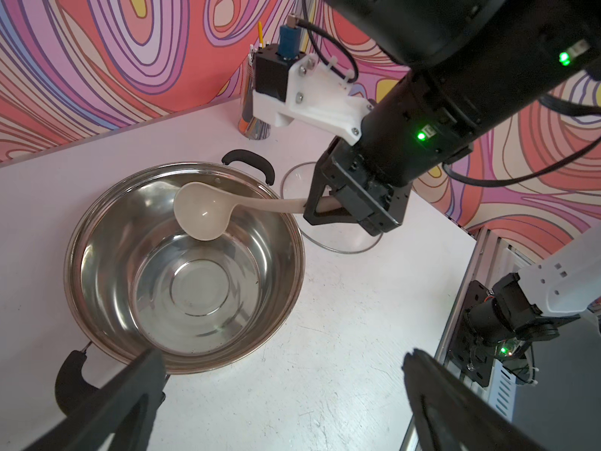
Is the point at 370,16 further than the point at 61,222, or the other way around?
the point at 61,222

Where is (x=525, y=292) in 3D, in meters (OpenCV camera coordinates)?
(0.318, 0.088, 0.381)

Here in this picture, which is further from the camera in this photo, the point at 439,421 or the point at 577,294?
the point at 577,294

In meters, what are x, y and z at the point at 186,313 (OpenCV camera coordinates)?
(-0.166, 0.118, 0.356)

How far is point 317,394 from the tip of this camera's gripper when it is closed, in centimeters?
30.6

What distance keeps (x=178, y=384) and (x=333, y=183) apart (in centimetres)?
30.3

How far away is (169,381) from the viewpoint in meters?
0.304

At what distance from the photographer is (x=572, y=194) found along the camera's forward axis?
566 mm

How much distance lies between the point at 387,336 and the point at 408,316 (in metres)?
0.062

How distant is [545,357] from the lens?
1.674 feet

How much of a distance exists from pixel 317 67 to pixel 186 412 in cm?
36.6

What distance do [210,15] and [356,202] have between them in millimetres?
612

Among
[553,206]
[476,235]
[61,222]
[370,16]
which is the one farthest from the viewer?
[476,235]

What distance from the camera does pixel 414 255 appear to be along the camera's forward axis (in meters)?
0.557

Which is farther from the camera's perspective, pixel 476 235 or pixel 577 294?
pixel 476 235

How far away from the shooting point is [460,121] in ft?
0.495

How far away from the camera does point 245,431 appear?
0.303m

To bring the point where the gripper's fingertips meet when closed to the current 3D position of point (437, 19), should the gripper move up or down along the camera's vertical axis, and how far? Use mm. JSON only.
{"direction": "up", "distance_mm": 132}

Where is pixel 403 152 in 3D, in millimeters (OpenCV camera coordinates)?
(66, -45, 169)

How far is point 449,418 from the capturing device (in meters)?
0.075

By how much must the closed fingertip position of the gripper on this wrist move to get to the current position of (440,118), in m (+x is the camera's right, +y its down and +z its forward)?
(0.087, -0.107, 0.055)

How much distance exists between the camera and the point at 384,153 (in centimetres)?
17.4

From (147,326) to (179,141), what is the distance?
37.1cm

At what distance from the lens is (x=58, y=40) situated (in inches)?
14.78

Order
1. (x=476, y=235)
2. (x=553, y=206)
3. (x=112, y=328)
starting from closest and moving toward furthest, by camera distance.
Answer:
1. (x=112, y=328)
2. (x=553, y=206)
3. (x=476, y=235)

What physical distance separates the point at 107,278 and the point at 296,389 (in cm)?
27.6

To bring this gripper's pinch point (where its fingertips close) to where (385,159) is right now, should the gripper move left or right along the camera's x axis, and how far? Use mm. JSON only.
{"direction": "right", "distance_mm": 64}
